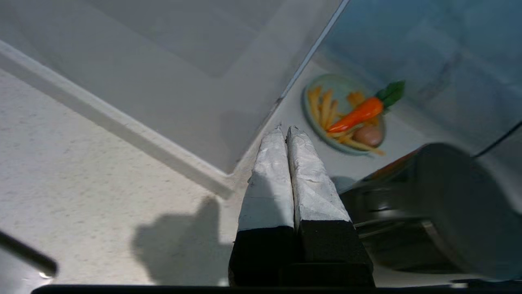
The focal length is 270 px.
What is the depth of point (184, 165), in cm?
37.3
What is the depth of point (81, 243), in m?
0.315
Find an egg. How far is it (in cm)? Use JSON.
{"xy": [367, 135], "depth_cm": 54.0}
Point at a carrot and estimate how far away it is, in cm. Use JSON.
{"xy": [368, 109], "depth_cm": 56.2}
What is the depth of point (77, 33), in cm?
28.6
